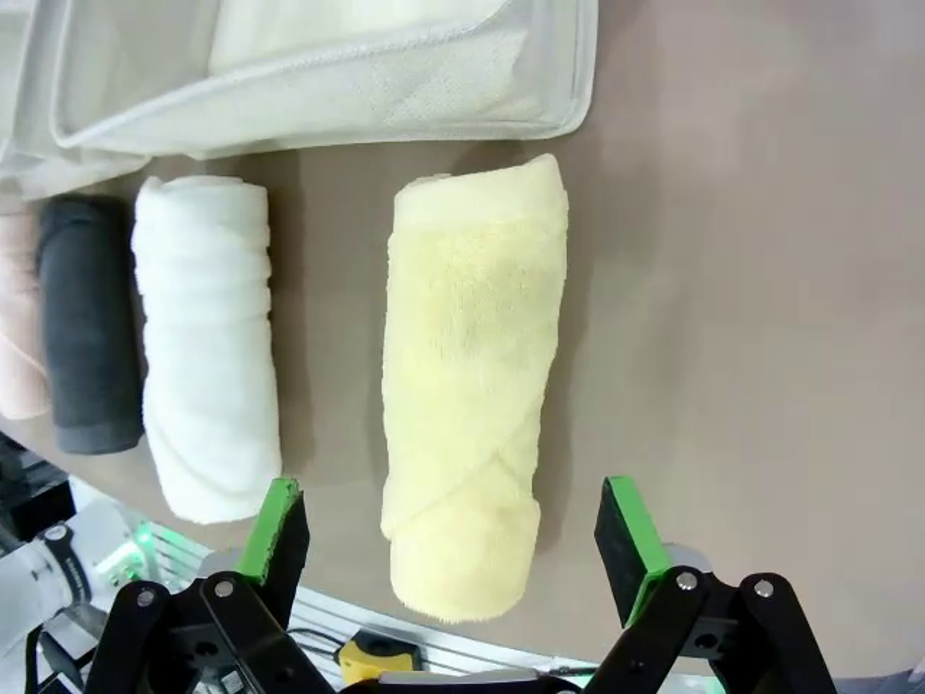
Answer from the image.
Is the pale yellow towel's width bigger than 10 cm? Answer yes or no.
no

